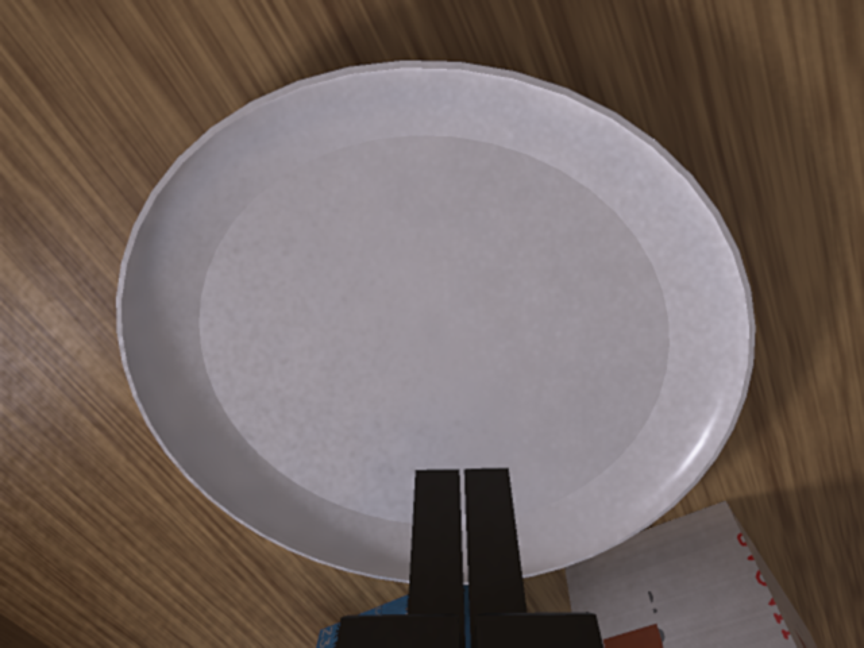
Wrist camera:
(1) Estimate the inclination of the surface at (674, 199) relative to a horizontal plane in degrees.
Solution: 38
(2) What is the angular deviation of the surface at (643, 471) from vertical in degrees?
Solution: 63
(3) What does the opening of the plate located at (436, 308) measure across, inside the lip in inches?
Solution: 9.4
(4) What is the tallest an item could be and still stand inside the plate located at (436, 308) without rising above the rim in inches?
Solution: 0.7
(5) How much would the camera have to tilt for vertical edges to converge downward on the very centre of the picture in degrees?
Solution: 32
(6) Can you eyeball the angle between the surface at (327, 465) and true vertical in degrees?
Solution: 90
